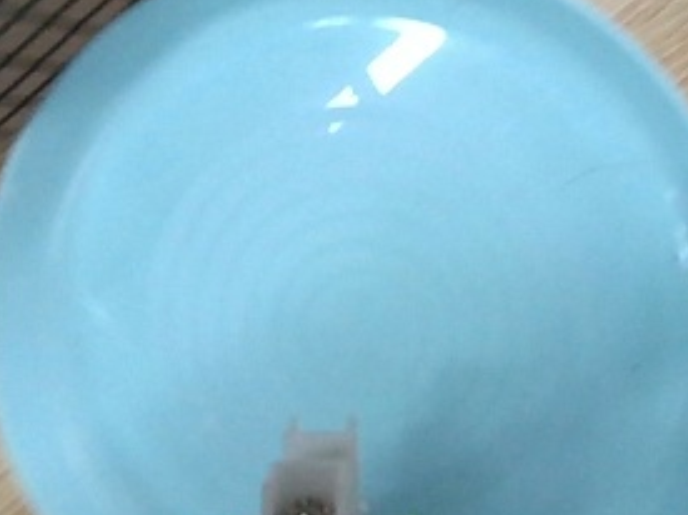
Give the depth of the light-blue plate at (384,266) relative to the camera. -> 22.7 centimeters
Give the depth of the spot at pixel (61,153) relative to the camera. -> 22.7 centimeters
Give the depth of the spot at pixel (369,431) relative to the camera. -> 23.1 centimeters
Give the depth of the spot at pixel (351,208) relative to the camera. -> 22.6 centimeters
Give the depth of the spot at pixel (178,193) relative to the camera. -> 23.0 centimeters
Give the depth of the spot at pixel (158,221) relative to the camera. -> 23.1 centimeters
